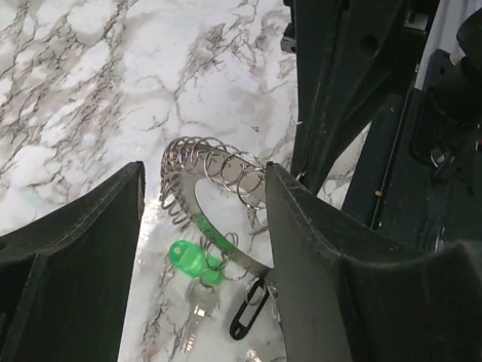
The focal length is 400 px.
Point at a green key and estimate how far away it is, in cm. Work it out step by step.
Location: (188, 258)
Opposite edges: (170, 246), (224, 278)
Size in the image = √((224 - 170)² + (278 - 246)²) = 63 px
Physical size ≈ 5.0 cm
Distance = focal length × physical size / size in the image = 400 × 5.0 / 63 = 31.7 cm
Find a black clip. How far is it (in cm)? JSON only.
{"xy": [247, 312], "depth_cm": 31.0}
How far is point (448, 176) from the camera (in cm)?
42.6
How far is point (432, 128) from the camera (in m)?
0.454
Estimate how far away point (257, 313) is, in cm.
31.0
